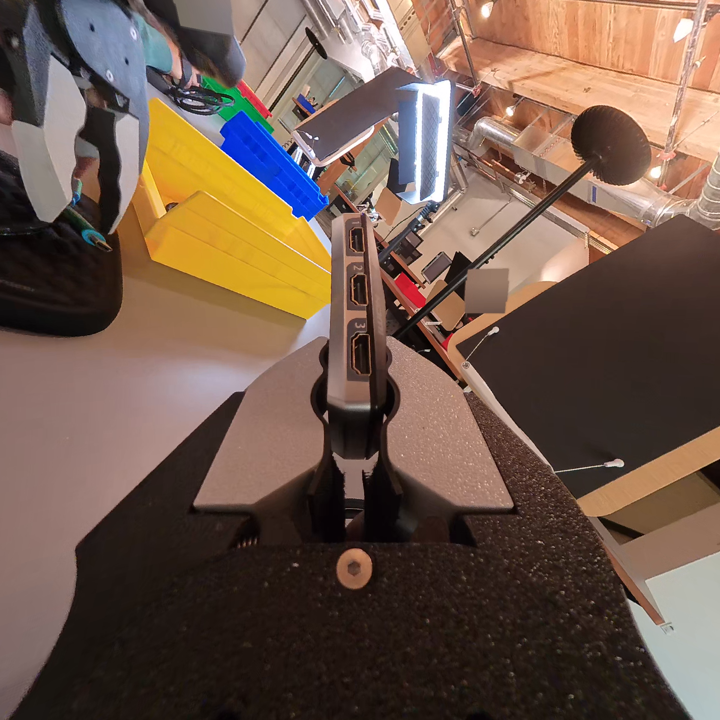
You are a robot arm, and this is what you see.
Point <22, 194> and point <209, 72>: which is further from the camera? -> point <22, 194>
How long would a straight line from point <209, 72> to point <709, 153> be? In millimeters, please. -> 3792 mm
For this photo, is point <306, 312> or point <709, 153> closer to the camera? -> point <306, 312>
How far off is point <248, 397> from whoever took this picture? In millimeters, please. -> 91 mm
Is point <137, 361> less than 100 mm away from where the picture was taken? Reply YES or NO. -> NO
